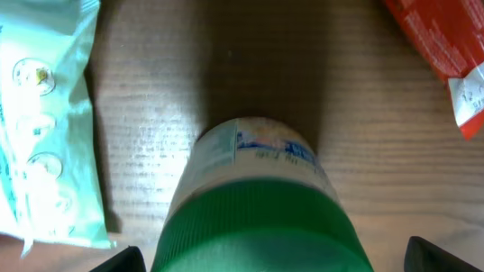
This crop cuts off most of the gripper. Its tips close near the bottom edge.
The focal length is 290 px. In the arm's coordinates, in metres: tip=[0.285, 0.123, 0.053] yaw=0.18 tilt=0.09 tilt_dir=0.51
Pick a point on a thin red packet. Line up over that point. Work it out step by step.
Thin red packet: at (445, 25)
Spot straight below the gripper: (267, 268)
Error right in the picture ≈ 0.074 m
Error up in the picture ≈ 0.074 m
Picture right, in the arm's axes = (cos(yaw), sin(yaw)) = (cos(0.18), sin(0.18)) = (0.984, 0.179)
Picture up, in the arm's axes = (-sin(yaw), cos(yaw)) = (-0.179, 0.984)
Move = error right · picture right + error up · picture up = 0.074 · (0.984, 0.179) + 0.074 · (-0.179, 0.984) = (0.060, 0.086) m
Goal = tip + move = (0.285, 0.123) + (0.060, 0.086) = (0.345, 0.209) m
Distance to move = √(0.060² + 0.086²) = 0.105 m
Lined up before the move (within 0.02 m)? 0.105 ≥ 0.02, so no
